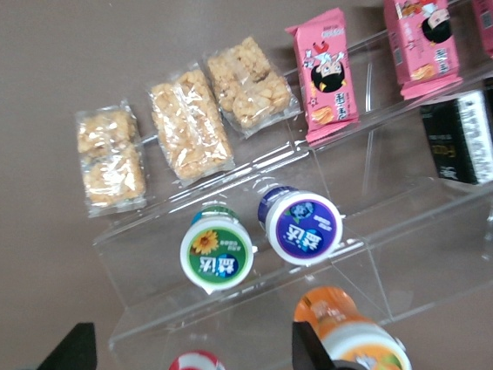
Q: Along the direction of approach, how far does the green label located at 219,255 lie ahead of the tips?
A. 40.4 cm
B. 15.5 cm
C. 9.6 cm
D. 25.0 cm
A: C. 9.6 cm
